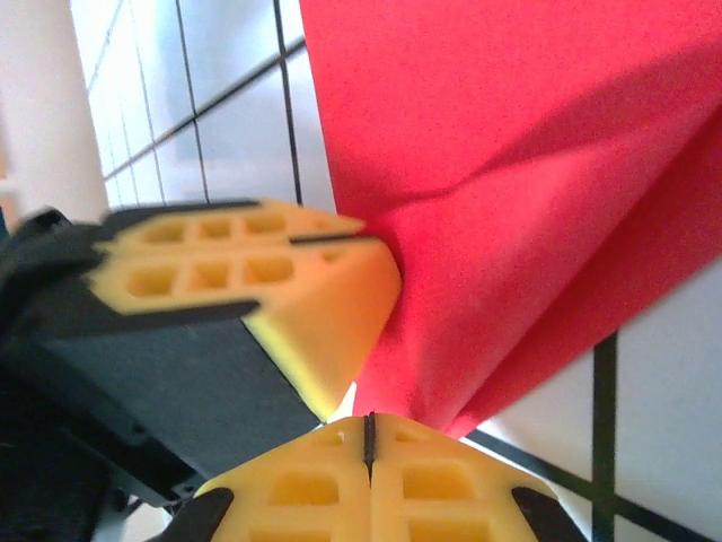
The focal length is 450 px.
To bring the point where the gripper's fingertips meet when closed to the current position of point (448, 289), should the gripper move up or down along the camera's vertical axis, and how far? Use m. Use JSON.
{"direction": "up", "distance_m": 0.031}

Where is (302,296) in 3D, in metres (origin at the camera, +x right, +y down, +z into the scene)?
(-0.011, 0.004, 0.087)

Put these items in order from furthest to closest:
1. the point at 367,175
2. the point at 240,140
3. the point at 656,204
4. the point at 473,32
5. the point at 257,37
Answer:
1. the point at 240,140
2. the point at 257,37
3. the point at 367,175
4. the point at 473,32
5. the point at 656,204

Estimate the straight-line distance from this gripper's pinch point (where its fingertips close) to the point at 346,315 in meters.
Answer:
0.027

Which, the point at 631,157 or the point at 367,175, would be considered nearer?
the point at 631,157

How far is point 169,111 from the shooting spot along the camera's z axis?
10.01 inches

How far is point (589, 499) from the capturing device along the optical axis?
0.080 metres

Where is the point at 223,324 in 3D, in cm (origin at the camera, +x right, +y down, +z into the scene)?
(-2.5, 0.9, 8.0)

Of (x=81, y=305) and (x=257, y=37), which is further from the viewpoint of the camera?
(x=257, y=37)

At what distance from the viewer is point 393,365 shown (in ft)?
0.393

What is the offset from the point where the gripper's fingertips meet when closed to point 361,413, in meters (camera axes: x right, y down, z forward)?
(-0.002, 0.008, 0.045)

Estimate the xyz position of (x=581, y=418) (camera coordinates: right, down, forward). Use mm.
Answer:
(39, 25, 79)

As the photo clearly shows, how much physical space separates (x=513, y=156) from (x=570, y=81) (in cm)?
1.5

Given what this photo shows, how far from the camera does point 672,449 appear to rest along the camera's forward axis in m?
0.067

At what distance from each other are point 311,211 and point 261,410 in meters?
0.051

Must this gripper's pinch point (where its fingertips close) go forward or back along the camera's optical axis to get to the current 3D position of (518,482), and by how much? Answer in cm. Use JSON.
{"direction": "back", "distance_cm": 2.9}

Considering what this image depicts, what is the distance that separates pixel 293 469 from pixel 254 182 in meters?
0.129

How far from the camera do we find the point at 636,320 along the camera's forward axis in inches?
2.67

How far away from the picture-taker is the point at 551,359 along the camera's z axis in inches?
3.12

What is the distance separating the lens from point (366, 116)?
108 millimetres

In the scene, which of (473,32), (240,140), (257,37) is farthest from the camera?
(240,140)

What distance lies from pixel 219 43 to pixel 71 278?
0.125 meters

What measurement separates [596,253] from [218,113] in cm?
17.2

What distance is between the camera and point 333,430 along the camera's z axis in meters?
0.082

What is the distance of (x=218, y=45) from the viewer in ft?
0.591

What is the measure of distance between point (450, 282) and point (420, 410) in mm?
38

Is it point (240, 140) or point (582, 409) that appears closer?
point (582, 409)
